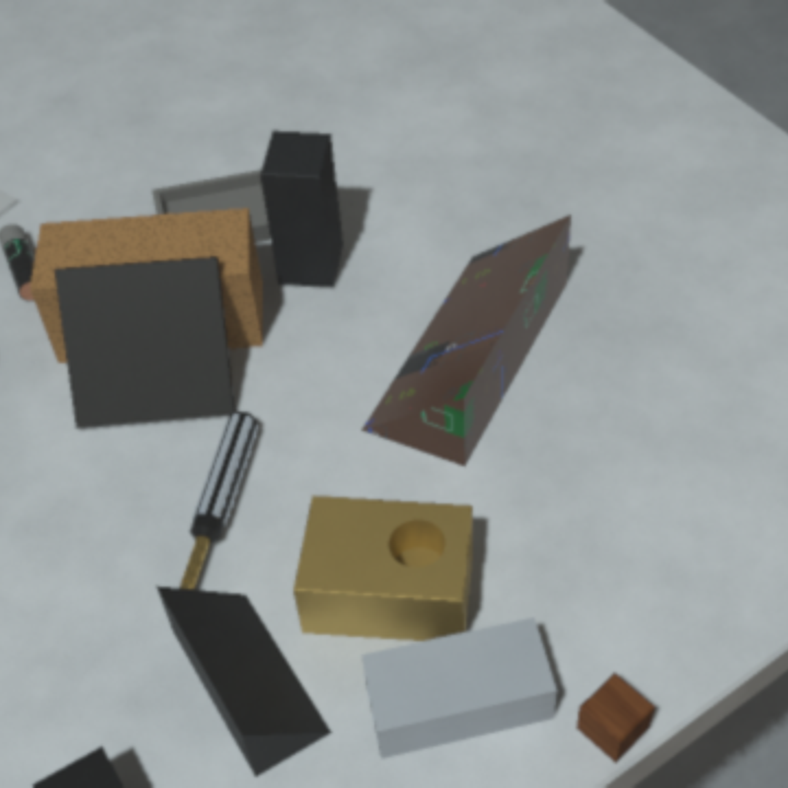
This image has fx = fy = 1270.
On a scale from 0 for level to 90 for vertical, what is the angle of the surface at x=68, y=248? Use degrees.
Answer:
0°
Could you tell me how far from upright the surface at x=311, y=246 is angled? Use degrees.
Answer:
0°
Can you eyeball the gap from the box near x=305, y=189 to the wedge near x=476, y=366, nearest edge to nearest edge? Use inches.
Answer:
2 inches
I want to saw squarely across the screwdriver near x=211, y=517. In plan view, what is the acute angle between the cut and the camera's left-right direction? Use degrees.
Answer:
14°
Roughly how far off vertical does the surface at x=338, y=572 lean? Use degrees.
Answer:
90°
